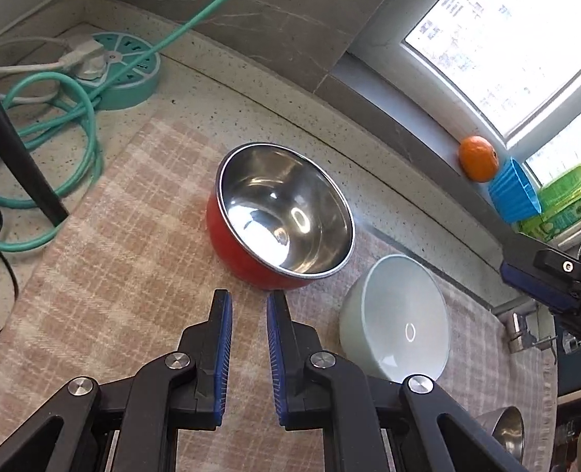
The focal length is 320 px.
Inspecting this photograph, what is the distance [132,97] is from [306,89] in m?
0.21

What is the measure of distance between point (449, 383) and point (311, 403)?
0.32 meters

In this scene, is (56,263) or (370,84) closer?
(56,263)

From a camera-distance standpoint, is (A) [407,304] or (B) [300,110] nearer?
(A) [407,304]

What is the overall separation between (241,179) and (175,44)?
0.25 meters

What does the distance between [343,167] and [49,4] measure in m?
0.45

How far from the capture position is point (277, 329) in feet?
0.32

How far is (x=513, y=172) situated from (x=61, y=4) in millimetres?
712

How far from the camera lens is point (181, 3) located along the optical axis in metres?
0.30

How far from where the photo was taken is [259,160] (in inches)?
9.19

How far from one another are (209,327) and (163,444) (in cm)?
4.8

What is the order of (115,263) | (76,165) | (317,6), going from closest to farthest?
(115,263), (76,165), (317,6)

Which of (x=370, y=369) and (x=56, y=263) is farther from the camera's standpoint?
(x=370, y=369)

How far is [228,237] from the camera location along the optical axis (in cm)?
18.4

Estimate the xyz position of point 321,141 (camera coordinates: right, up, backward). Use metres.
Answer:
(0.045, 0.130, -0.425)

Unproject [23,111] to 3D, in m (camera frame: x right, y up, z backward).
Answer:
(-0.262, 0.122, -0.215)

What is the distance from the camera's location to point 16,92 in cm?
14.8

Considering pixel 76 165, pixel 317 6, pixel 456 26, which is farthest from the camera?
pixel 456 26

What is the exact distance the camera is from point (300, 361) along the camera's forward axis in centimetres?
8.3

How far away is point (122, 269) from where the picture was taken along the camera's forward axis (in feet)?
0.63

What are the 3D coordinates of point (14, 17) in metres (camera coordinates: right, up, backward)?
(-0.292, 0.236, -0.181)

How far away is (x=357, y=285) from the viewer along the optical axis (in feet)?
0.75

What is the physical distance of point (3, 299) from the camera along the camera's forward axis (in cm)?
15.7
